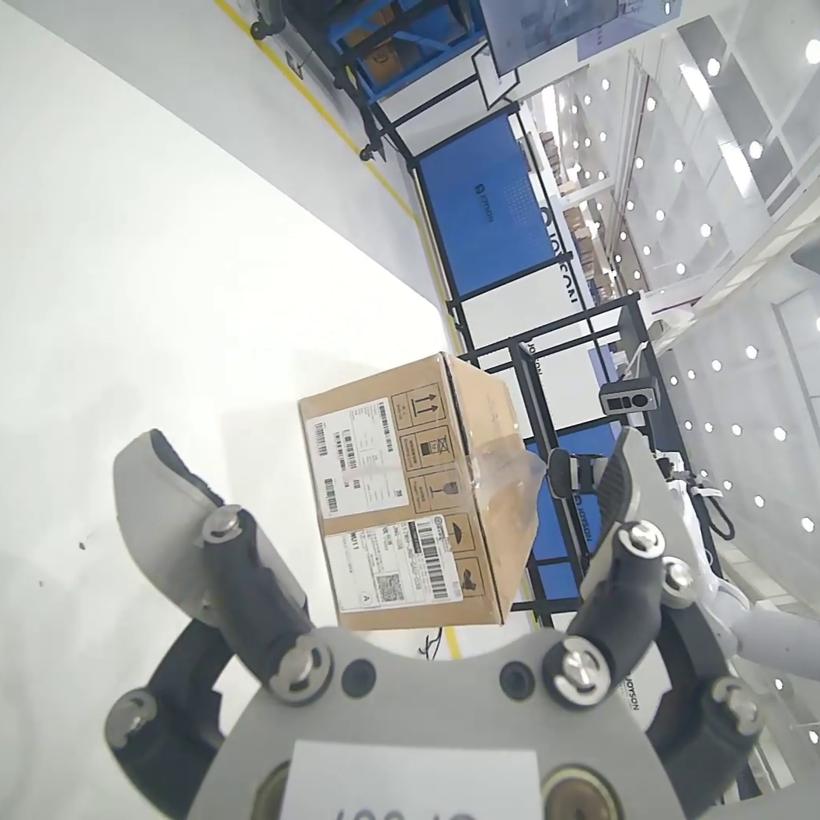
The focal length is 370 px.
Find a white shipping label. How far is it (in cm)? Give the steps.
Position in the image: (394, 564)
Edges: (385, 526), (400, 607)
Apparent span = sqrt((400 - 385)^2 + (607 - 526)^2) = 82 px
Physical span: about 7.5 cm
Distance = focal length * physical span / apparent span = 370 * 7.5 / 82 = 33.8 cm
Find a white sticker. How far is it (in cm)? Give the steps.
Position in the image: (356, 462)
Edges: (345, 409), (366, 511)
Apparent span = sqrt((366 - 345)^2 + (511 - 409)^2) = 104 px
Physical span: about 9.9 cm
Distance = focal length * physical span / apparent span = 370 * 9.9 / 104 = 35.2 cm
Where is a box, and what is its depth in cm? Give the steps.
Position in the image: (425, 477)
Edges: (409, 364), (453, 624)
Apparent span = sqrt((453 - 409)^2 + (624 - 364)^2) = 264 px
Physical span: about 22.9 cm
Distance = focal length * physical span / apparent span = 370 * 22.9 / 264 = 32.1 cm
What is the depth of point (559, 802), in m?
0.045
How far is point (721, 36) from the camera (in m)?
3.231
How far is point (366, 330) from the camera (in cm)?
56.0
